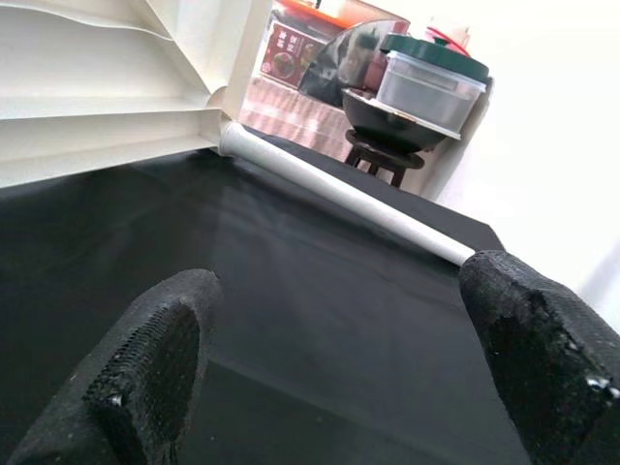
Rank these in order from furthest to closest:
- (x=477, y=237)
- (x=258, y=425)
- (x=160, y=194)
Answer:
(x=477, y=237) > (x=160, y=194) > (x=258, y=425)

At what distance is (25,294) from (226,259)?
0.166 metres

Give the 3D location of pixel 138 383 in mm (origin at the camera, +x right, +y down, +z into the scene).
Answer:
(-27, 24, 62)

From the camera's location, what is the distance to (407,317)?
0.413m

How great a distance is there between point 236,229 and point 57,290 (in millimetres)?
204

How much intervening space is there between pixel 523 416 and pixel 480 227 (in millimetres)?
794

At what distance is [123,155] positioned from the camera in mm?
457

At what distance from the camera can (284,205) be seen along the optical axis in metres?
0.555

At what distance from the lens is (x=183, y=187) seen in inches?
19.25

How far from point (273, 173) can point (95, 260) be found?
33.8cm

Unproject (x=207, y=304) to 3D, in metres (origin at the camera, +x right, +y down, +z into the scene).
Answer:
(-0.024, 0.018, 0.091)

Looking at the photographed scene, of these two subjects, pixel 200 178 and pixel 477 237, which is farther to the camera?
pixel 477 237

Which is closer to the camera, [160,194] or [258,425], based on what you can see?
[258,425]

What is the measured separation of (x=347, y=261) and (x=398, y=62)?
1.061 m

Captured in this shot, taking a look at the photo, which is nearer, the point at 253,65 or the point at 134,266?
the point at 134,266

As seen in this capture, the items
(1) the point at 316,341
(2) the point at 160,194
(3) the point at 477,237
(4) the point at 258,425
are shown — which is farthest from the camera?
(3) the point at 477,237

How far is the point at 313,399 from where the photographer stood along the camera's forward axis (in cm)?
27.2

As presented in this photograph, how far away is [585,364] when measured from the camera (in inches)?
2.38

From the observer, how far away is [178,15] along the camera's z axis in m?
0.406

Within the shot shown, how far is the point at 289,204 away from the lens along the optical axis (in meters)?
0.563

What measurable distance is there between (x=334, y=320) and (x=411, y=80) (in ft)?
3.790

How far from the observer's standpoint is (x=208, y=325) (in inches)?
3.70

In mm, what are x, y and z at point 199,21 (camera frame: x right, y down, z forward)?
(-130, -237, 452)
